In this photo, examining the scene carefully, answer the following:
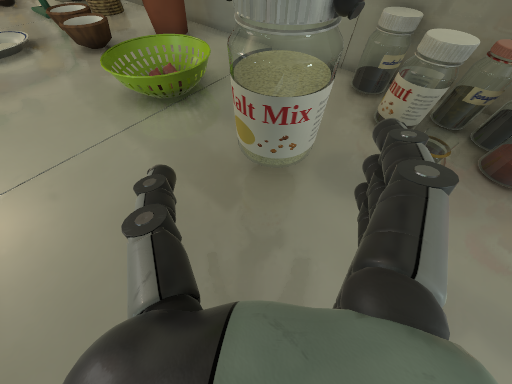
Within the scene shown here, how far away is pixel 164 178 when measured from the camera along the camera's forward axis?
0.390 ft

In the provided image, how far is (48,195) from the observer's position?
25.1 cm

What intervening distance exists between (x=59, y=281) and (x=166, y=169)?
185 mm

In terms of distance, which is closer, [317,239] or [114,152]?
[317,239]

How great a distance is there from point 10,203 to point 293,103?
1.212 feet

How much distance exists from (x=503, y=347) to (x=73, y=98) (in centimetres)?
70.9

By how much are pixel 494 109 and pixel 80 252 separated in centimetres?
70.4

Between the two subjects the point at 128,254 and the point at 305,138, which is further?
the point at 305,138

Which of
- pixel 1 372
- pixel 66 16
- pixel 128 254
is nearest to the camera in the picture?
pixel 128 254

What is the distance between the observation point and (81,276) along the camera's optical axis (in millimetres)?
196

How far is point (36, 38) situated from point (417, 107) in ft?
3.277

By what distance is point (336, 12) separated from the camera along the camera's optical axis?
0.120m

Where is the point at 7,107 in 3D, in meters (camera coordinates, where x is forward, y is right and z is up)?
(0.362, -0.478, 0.162)

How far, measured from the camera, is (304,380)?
0.024 m

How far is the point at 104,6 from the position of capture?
0.675 metres

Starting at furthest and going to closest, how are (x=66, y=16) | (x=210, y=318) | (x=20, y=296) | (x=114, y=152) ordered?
1. (x=66, y=16)
2. (x=114, y=152)
3. (x=20, y=296)
4. (x=210, y=318)

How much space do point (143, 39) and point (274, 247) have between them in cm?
51.4

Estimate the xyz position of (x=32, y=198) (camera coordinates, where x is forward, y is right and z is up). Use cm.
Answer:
(24.8, -29.4, -0.9)

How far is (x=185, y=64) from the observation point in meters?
0.438

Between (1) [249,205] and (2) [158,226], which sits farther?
(1) [249,205]

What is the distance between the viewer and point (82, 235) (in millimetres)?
220

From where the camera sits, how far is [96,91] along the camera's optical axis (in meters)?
0.399

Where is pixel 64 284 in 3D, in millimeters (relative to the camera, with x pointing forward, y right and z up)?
(191, -194, -94)
